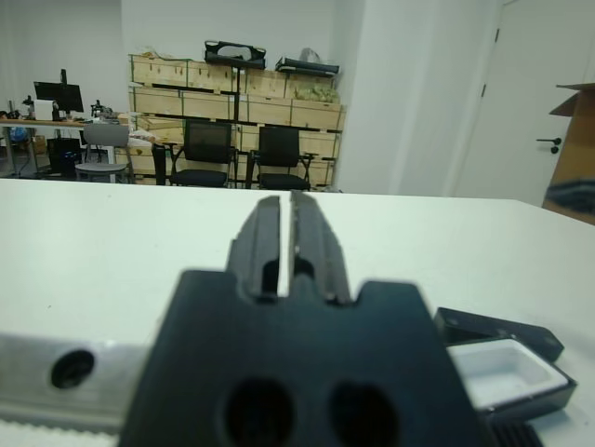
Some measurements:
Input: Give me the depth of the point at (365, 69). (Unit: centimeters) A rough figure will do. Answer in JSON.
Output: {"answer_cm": 252}
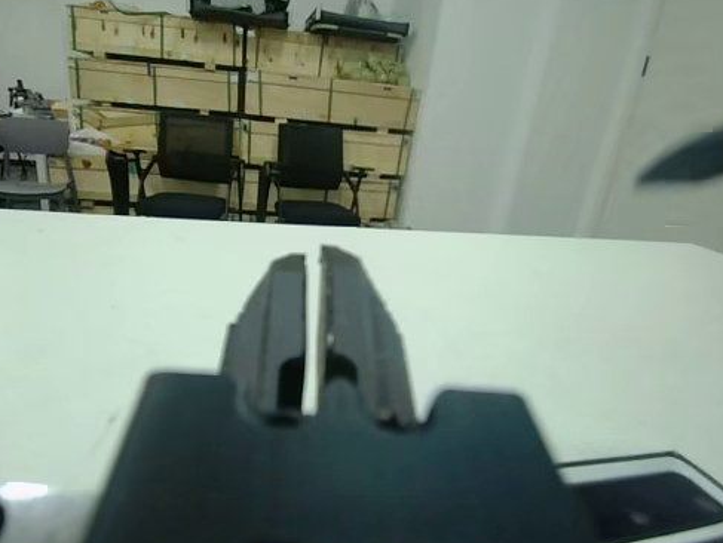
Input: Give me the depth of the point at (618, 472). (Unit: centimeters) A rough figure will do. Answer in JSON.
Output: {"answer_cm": 21}
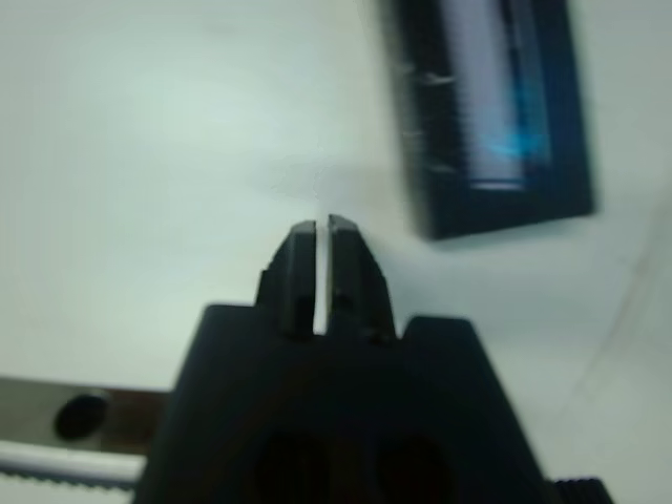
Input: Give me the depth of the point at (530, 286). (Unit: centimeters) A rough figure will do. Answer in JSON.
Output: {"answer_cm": 13}
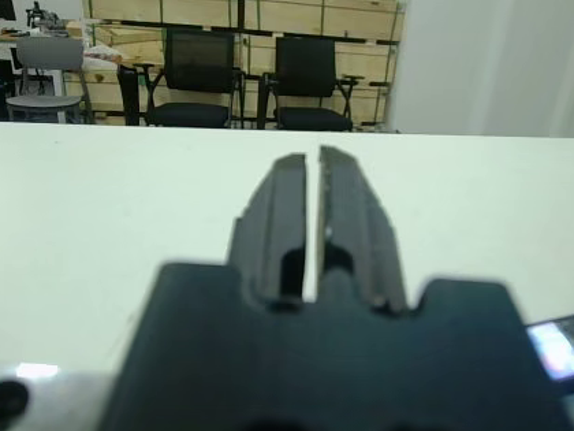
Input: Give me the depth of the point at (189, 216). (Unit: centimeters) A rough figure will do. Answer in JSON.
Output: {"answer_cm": 36}
